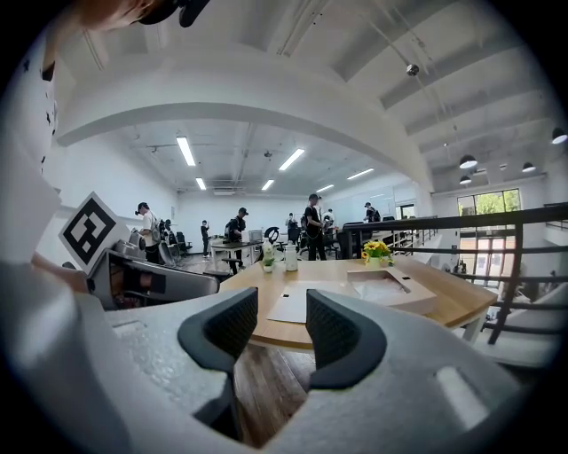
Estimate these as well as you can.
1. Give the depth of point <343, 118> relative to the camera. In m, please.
1.44 m
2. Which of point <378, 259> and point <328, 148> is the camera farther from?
point <328, 148>
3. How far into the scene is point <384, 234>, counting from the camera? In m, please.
2.00 m
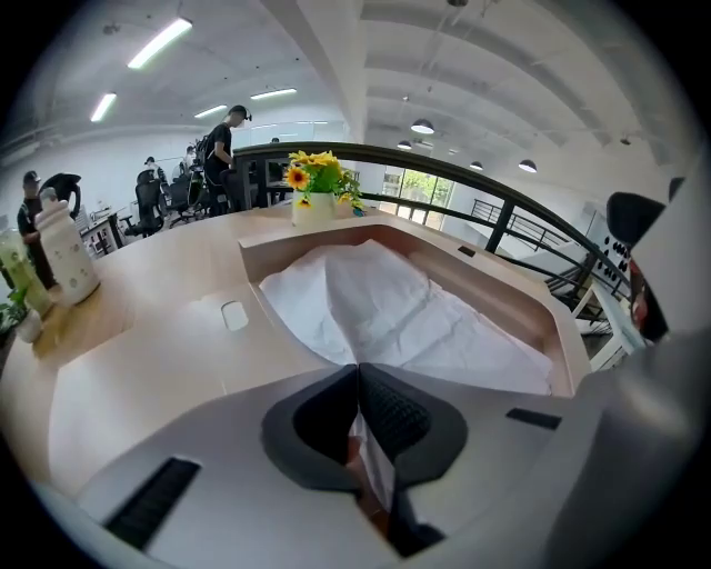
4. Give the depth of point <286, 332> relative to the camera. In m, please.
0.13 m
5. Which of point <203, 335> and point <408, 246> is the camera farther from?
point <408, 246>
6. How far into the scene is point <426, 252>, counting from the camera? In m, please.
0.20 m
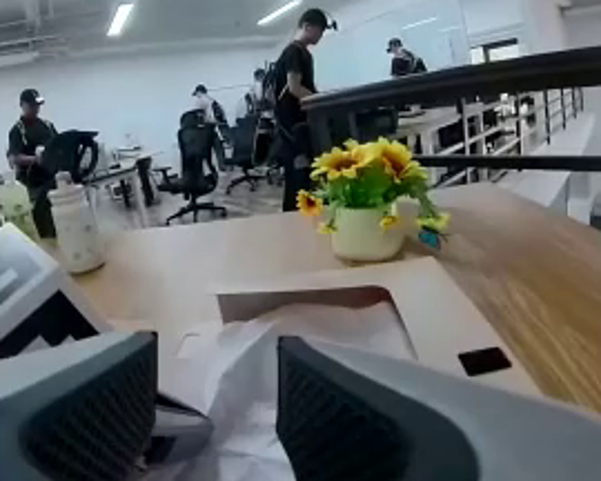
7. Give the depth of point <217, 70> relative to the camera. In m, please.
5.19 m
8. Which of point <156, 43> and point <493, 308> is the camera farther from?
point <156, 43>
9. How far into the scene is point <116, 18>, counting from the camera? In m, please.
3.48 m
